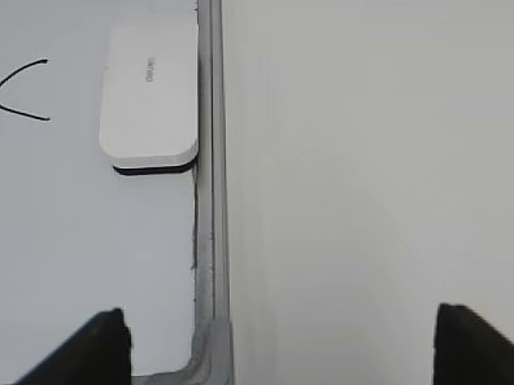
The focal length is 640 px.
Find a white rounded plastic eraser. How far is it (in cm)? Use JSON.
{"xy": [148, 131], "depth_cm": 40.9}
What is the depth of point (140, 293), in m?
0.363
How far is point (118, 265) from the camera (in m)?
0.374
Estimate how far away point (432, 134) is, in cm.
43.8
